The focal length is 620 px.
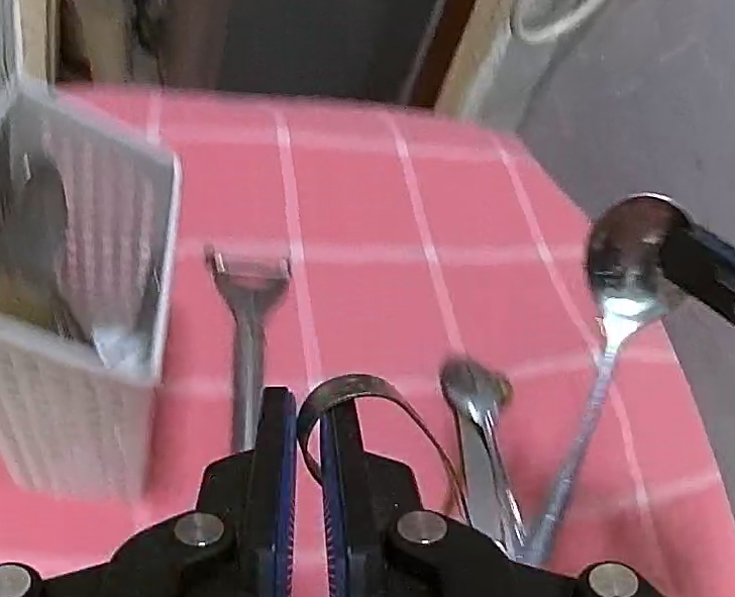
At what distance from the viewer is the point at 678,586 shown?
341 millimetres

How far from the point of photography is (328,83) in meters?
1.37

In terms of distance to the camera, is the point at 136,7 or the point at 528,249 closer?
the point at 528,249

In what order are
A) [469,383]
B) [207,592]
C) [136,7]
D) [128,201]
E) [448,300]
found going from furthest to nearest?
[136,7] > [448,300] > [469,383] > [128,201] > [207,592]

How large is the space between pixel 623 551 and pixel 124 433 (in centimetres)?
30.4

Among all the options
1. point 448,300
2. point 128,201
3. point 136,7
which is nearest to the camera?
point 128,201

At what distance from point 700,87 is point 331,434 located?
2.797 ft

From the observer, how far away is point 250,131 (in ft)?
1.57

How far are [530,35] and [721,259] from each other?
2.620 ft

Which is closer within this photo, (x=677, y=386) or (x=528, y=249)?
(x=677, y=386)

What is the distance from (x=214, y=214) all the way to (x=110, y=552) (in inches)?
9.59

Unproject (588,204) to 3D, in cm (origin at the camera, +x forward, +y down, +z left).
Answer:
(98.3, -14.9, -36.8)

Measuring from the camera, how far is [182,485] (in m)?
0.31

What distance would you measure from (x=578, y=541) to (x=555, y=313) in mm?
177

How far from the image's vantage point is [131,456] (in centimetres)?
24.7

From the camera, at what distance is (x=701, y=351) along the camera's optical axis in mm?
806

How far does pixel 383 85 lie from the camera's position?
143.8cm

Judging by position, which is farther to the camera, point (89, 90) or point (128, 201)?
point (89, 90)

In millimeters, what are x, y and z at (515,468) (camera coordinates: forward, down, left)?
(369, 105, -92)

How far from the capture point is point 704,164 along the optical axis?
76.7 cm

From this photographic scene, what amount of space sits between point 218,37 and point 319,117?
81.5cm

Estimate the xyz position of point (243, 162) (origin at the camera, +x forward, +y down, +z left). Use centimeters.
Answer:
(46.0, -10.3, 9.3)

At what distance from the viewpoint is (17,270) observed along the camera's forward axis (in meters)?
0.23
